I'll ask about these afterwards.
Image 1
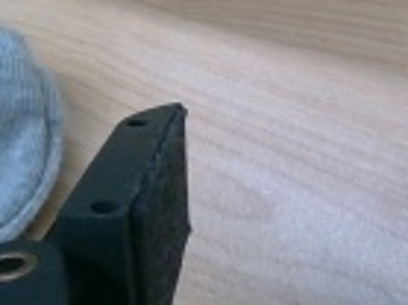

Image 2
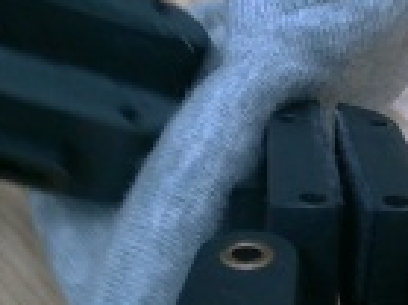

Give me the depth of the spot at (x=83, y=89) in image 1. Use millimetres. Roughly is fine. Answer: 175
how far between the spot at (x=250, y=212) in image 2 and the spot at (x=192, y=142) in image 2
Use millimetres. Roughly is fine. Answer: 12
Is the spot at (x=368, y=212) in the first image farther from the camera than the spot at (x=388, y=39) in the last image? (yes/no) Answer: Yes.
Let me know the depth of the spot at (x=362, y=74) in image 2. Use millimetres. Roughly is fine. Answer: 97
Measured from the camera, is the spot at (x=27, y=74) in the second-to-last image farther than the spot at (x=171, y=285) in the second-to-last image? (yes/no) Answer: Yes.
